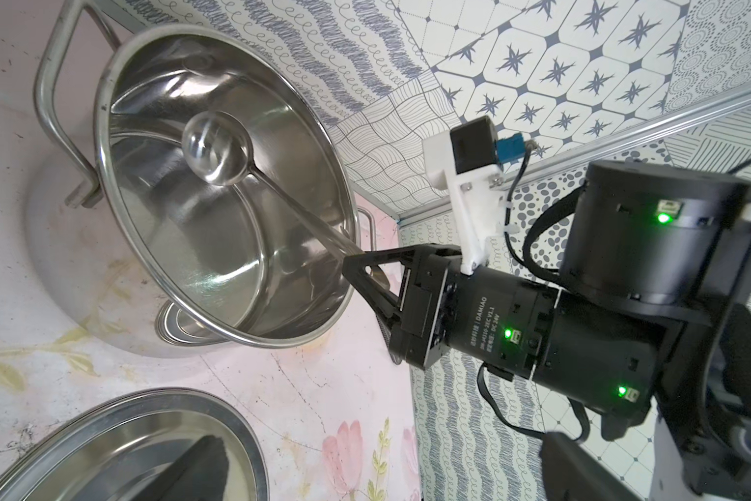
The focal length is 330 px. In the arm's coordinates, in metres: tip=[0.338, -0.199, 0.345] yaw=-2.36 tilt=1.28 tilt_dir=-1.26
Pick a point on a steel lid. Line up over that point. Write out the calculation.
Steel lid: at (96, 462)
Going straight down, the gripper lands at: (27, 473)
Gap right in the picture ≈ 0.040 m
Gap up in the picture ≈ 0.009 m
Picture right, in the arm's axes = (cos(yaw), sin(yaw)) = (cos(-2.36), sin(-2.36)) = (-0.710, -0.704)
Picture up, in the arm's axes = (-sin(yaw), cos(yaw)) = (0.704, -0.710)
Move = gap right × picture right + gap up × picture up = 0.040 × (-0.710, -0.704) + 0.009 × (0.704, -0.710) = (-0.022, -0.035) m
Goal = tip + move = (0.338, -0.199) + (-0.022, -0.035) = (0.316, -0.234) m
Distance to move = √((-0.022)² + (-0.035)²) = 0.041 m
Lined up before moving (within 0.02 m)? 0.041 ≥ 0.02, so no
